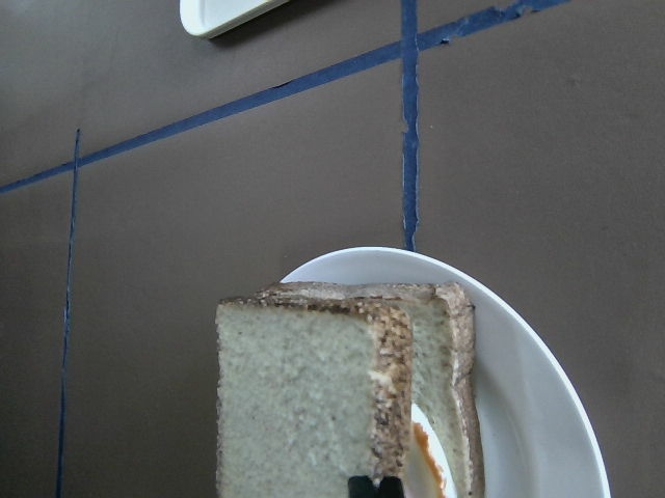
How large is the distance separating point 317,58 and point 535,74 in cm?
14.4

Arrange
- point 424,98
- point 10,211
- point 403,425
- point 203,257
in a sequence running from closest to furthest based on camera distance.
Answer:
point 403,425 < point 424,98 < point 203,257 < point 10,211

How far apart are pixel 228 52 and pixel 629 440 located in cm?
35.5

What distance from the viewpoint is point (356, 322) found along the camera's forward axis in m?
0.15

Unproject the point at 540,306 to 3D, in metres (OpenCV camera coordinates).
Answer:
(0.091, 0.026, 0.212)

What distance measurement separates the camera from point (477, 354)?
0.21 metres

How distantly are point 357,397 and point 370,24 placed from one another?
229 mm

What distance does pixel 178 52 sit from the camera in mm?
421

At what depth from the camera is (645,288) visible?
189 mm

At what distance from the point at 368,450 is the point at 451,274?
0.09m

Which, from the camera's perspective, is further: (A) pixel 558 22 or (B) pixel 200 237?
(B) pixel 200 237

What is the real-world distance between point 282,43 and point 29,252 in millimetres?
457

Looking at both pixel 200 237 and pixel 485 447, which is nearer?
pixel 485 447

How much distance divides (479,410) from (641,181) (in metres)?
0.12

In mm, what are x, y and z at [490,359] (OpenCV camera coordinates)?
(66, 47, 202)

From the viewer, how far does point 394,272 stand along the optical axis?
0.23 meters

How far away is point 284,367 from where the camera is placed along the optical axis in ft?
0.51

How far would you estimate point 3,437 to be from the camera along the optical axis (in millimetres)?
595

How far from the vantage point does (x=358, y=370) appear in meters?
0.15

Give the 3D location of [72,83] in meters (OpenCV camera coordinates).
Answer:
(-0.306, -0.192, 0.560)

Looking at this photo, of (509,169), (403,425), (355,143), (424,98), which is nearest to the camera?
(403,425)

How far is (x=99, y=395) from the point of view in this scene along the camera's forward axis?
45.2 cm

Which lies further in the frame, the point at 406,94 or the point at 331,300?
the point at 406,94
